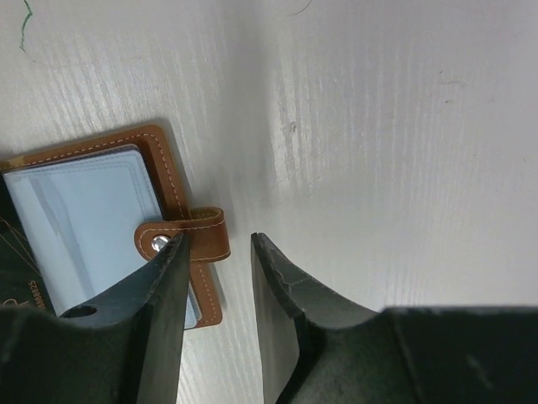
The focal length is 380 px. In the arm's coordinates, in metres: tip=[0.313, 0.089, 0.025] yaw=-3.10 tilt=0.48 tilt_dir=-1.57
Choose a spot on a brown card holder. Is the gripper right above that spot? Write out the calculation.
Brown card holder: pixel (201, 221)
Where the gripper would land: (218, 236)
Offset right in the picture ≈ -0.008 m
Offset up in the picture ≈ 0.006 m
Picture right, in the arm's axes = (cos(yaw), sin(yaw)) = (cos(-3.10), sin(-3.10)) = (-0.999, -0.042)
Picture up, in the arm's axes = (-sin(yaw), cos(yaw)) = (0.042, -0.999)
Move = offset right × picture right + offset up × picture up = -0.008 × (-0.999, -0.042) + 0.006 × (0.042, -0.999) = (0.008, -0.006) m
New position = tip + move = (0.313, 0.089) + (0.008, -0.006) = (0.321, 0.083) m
Length of the move = √(0.008² + (-0.006)²) = 0.010 m
Lined up (within 0.02 m)? 0.010 < 0.02, so yes
